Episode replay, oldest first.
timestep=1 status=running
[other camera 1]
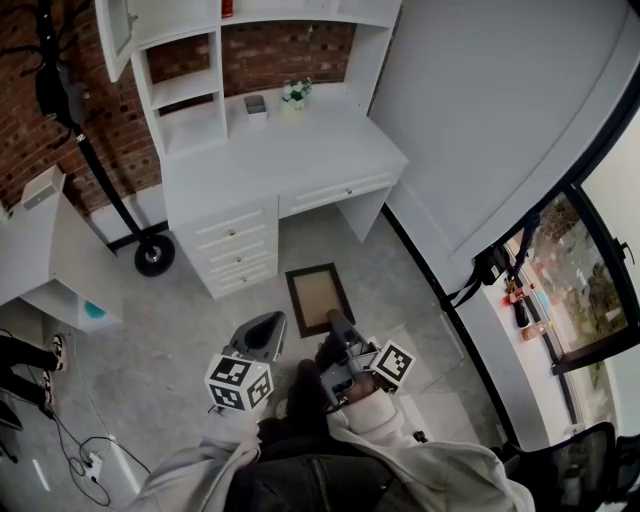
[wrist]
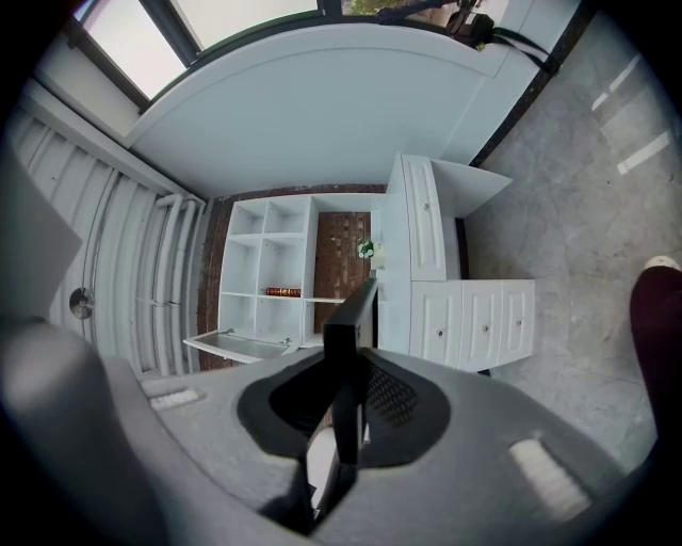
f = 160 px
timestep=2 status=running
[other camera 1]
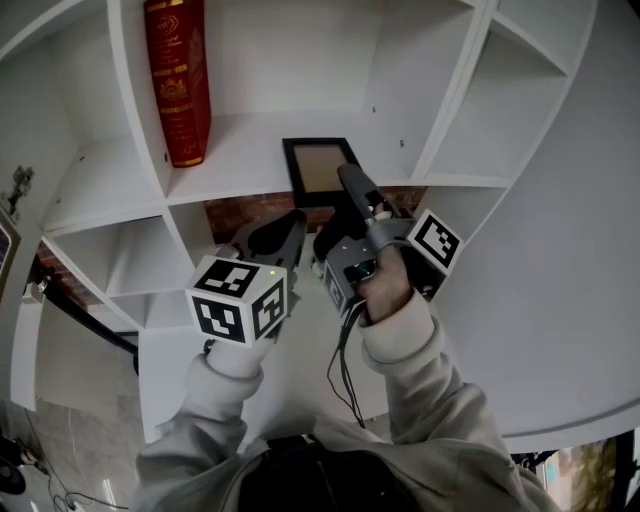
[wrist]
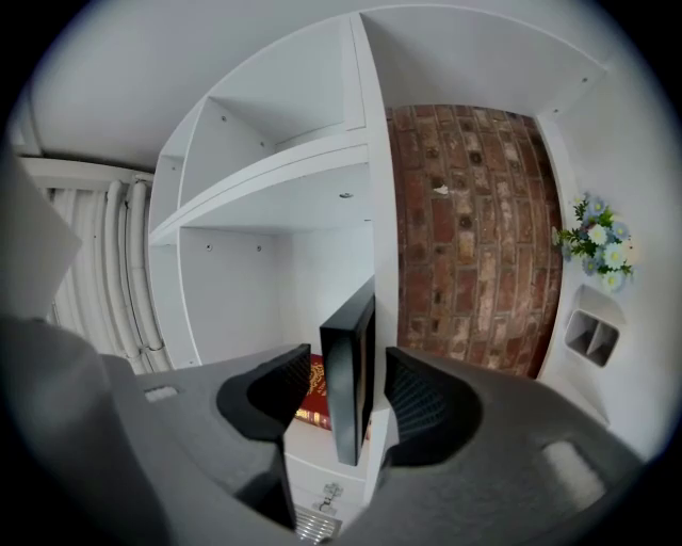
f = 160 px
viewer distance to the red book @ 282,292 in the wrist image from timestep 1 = 1.10 m
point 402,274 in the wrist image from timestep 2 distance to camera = 0.40 m
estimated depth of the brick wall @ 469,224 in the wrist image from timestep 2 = 0.34 m
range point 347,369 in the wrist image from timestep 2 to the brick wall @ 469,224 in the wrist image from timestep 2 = 0.44 m
